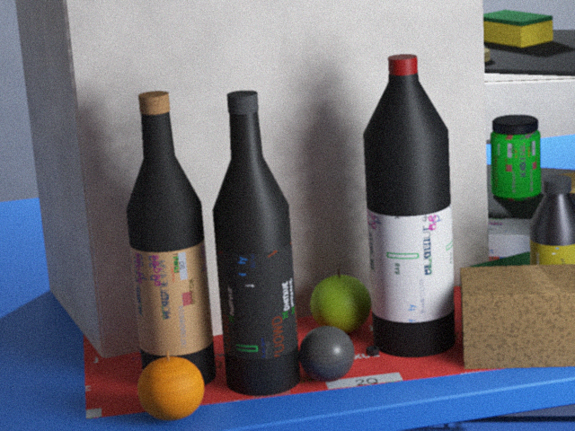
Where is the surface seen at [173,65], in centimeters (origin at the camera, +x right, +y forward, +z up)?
(-11.9, 151.5, 15.6)

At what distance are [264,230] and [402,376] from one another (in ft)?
0.710

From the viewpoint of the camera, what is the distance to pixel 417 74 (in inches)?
57.69

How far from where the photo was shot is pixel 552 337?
1.460 meters

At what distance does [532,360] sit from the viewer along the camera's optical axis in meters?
1.470

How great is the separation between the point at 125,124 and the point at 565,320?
494 mm

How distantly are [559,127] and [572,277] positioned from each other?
1.519m

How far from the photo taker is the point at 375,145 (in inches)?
57.67

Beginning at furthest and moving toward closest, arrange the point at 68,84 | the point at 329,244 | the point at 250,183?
the point at 329,244
the point at 68,84
the point at 250,183

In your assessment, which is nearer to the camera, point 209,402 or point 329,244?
point 209,402

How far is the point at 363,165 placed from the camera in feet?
5.344

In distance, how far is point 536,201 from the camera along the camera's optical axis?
78.42 inches

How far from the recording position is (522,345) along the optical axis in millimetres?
1466

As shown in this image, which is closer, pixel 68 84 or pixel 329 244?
pixel 68 84

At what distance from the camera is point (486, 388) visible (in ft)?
4.703

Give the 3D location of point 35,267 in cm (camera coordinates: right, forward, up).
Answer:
(-32.7, 188.2, -6.7)

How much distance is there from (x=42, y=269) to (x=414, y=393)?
63.0 cm
